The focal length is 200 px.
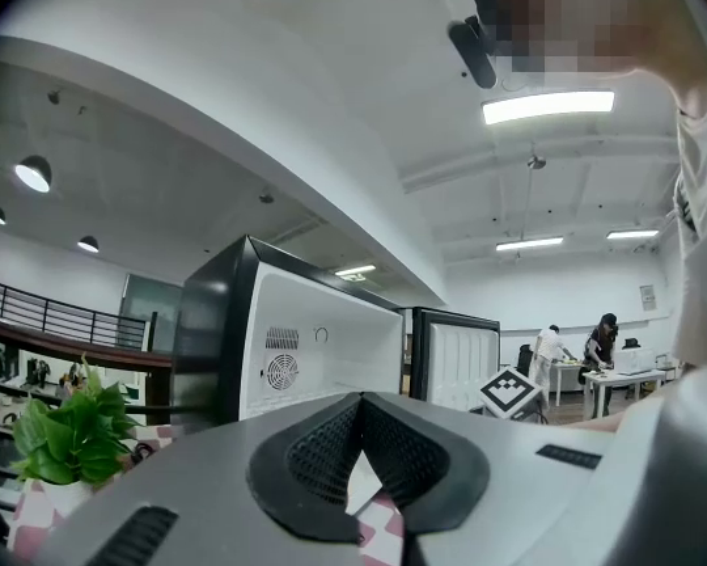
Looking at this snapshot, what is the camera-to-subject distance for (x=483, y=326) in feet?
1.83

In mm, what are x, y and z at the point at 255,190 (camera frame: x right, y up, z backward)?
(-1361, 1305, -2522)

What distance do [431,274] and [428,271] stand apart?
0.16 m

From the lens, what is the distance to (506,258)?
402.7 cm

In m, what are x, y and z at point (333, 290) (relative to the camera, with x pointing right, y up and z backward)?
(-0.028, -0.010, -0.269)

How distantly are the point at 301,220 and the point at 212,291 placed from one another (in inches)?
132.89

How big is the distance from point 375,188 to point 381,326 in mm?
2073

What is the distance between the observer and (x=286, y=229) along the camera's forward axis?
355.6 cm

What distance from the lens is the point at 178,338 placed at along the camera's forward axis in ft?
0.93

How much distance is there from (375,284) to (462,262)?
2415 mm

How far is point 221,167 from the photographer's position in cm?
205.6

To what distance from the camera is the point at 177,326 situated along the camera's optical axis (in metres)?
0.31

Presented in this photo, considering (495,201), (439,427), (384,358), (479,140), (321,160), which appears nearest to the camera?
(439,427)

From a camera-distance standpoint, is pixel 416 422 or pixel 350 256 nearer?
pixel 416 422

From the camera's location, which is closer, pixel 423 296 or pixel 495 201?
pixel 495 201

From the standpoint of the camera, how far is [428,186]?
2704 millimetres

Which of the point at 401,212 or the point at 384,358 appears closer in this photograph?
the point at 384,358

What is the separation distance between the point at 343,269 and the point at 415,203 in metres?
2.50

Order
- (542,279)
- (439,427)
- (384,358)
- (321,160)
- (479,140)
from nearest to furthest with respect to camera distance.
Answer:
1. (439,427)
2. (384,358)
3. (321,160)
4. (479,140)
5. (542,279)

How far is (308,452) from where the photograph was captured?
0.195ft

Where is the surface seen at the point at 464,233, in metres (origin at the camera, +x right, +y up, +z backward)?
(2.354, 1.084, -3.868)

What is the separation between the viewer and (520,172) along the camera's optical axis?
2177 millimetres

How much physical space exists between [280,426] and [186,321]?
303 mm
